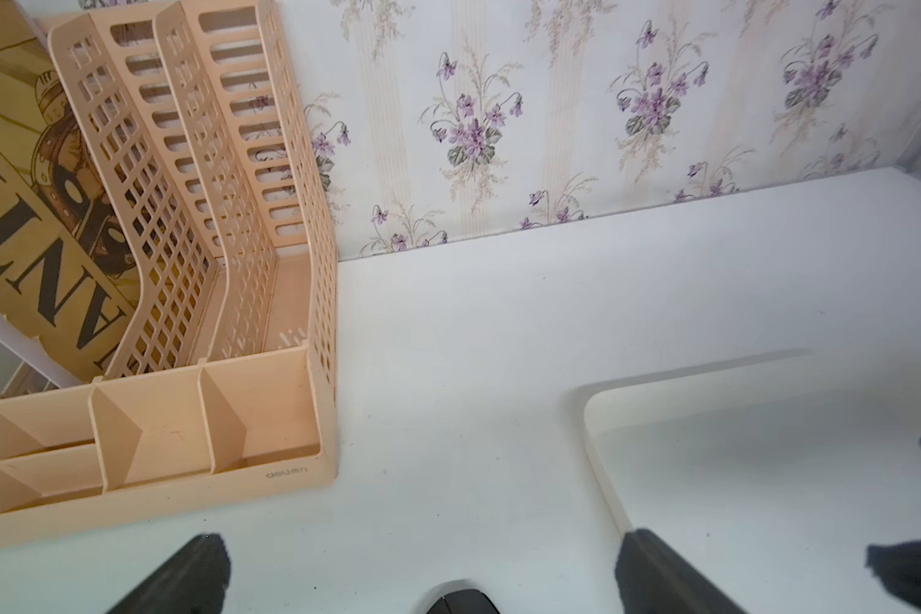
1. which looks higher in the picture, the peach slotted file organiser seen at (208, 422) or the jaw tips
the peach slotted file organiser seen at (208, 422)
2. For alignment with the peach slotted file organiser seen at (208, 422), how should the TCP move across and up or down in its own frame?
16.1 cm left and 11.6 cm down
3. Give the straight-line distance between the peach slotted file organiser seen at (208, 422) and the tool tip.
26.7 cm
